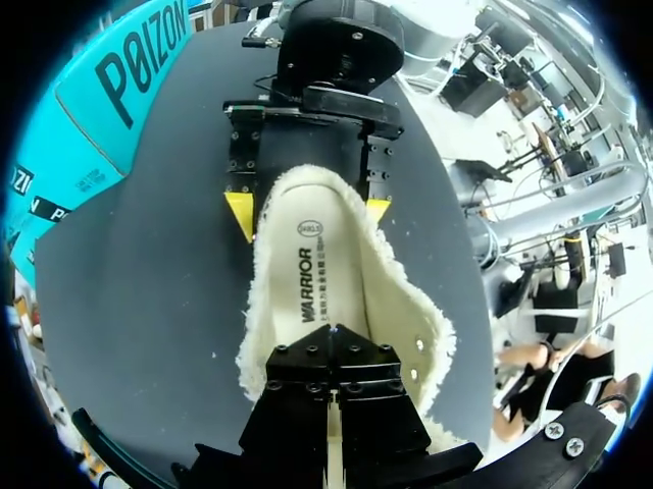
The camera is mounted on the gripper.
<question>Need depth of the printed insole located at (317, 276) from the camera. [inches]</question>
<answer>It's 5.5 in away.</answer>
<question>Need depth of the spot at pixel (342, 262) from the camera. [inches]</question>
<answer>It's 5.7 in away.</answer>
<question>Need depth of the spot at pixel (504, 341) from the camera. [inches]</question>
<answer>It's 46.7 in away.</answer>
